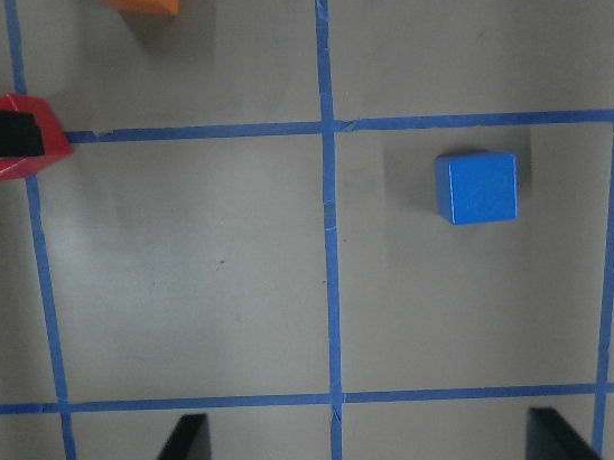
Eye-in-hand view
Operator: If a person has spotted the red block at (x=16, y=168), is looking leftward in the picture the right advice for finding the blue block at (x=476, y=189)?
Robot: no
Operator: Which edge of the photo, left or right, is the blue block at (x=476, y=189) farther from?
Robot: left
